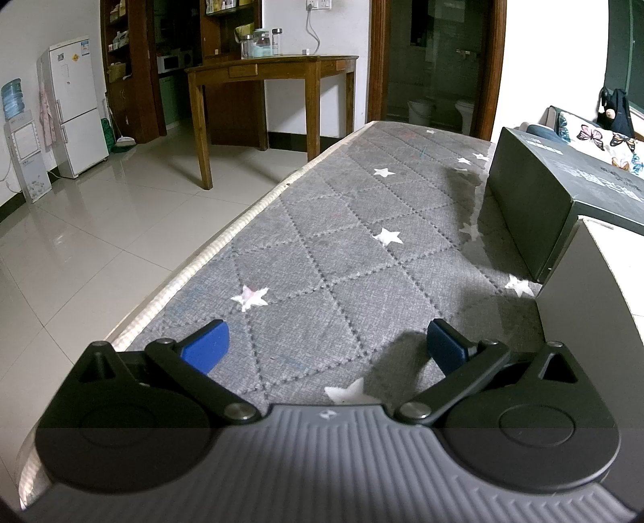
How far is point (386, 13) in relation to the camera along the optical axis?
1.489m

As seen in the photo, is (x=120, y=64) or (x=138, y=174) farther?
(x=120, y=64)

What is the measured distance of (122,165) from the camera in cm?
227.3

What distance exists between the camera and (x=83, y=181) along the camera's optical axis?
2060mm

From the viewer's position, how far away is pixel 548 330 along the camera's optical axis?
0.143m

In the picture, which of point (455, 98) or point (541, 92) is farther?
point (455, 98)

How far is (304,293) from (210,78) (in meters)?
1.583

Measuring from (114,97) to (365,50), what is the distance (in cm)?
298.7

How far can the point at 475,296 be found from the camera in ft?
0.582

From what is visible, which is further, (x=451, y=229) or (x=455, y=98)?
(x=455, y=98)

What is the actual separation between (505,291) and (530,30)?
205.4 cm

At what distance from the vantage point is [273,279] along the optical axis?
0.191 meters

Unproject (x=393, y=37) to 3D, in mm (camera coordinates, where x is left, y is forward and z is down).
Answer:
(-885, 3238, -2845)

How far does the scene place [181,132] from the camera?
2.959 m

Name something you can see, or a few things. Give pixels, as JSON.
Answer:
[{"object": "water dispenser", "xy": [20, 136]}]

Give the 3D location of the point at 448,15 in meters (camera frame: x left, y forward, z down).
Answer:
(-1.474, 2.622, -2.866)

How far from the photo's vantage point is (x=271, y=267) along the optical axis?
20.0 cm

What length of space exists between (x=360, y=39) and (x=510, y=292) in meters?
2.030
